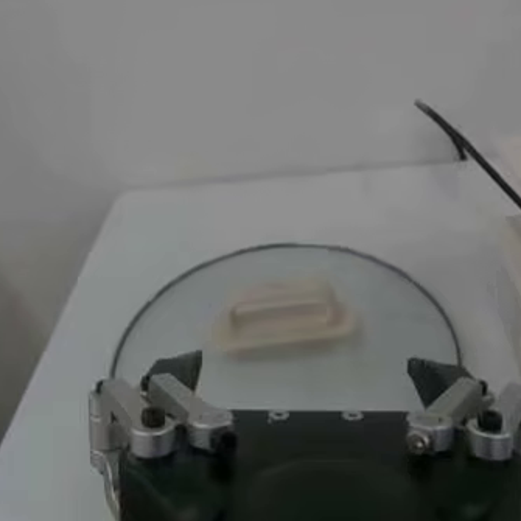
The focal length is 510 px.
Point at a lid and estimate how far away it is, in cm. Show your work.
Position in the image: (355, 349)
Opposite edges: (132, 324), (452, 329)
Apparent size = √((452 - 132)² + (329 - 324)²) = 320 px
Real size ≈ 27.7 cm
Depth = focal length × real size / apparent size = 510 × 27.7 / 320 = 44.1 cm
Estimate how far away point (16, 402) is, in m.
0.865
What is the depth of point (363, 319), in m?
0.436
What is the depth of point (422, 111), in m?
0.616
